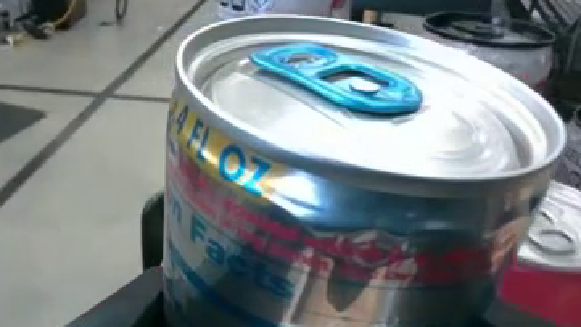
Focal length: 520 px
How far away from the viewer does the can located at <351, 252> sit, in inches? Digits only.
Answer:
2.2
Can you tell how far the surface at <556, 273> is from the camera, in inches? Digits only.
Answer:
5.7
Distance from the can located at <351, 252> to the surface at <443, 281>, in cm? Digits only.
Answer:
1.3
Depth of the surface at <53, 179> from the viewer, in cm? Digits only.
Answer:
211.1
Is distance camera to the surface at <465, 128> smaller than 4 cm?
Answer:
no
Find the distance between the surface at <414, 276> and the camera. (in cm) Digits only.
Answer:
6.0
